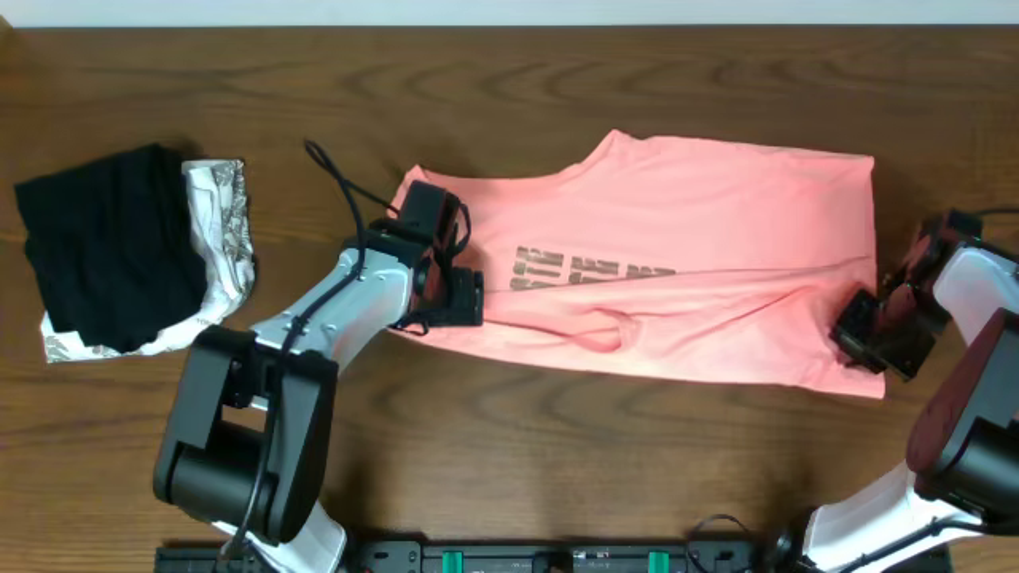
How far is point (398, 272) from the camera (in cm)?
62.0
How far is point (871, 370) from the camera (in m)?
0.83
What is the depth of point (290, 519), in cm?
47.1
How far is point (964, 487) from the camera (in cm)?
48.6
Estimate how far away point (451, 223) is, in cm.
75.7
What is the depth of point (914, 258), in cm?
70.5
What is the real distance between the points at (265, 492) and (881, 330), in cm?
65.6
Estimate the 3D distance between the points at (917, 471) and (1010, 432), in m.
0.06
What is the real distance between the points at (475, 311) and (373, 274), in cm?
25.4
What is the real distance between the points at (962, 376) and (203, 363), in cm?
50.8
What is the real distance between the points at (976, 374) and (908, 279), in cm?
25.9
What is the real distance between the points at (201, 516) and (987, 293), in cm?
61.4
